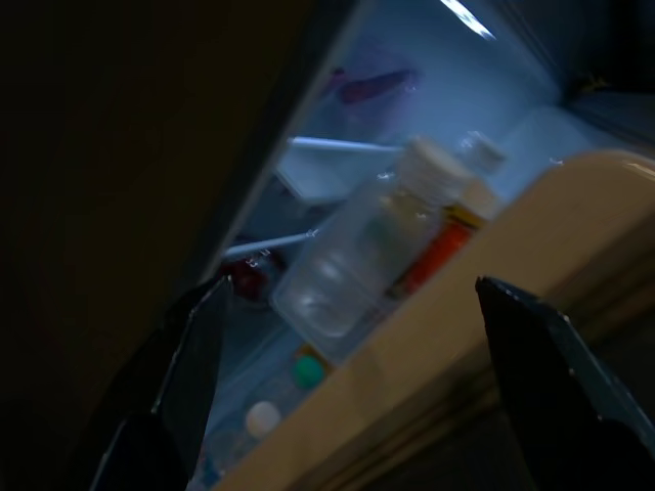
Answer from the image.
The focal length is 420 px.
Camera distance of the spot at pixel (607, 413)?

6.3 cm.

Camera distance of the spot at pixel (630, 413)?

6.3 cm.

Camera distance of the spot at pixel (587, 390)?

6.6 cm.

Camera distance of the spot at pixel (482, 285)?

10.4 cm.

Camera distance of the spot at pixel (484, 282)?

10.3 cm.

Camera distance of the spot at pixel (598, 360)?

7.2 cm.

